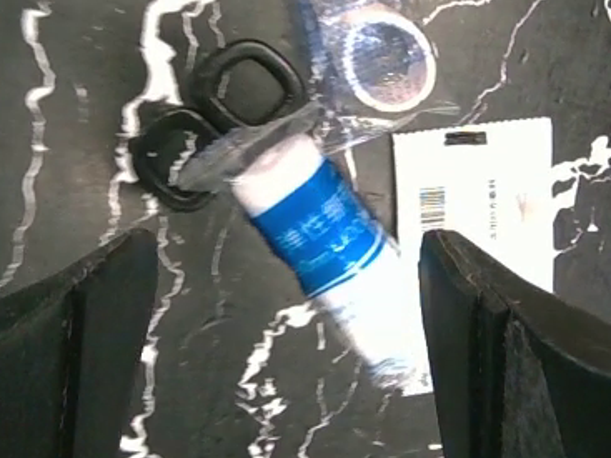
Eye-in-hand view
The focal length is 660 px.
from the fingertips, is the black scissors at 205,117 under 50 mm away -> no
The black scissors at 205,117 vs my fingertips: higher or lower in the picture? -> higher
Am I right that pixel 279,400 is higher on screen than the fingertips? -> no
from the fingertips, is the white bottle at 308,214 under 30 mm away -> no
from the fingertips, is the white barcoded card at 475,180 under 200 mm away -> yes
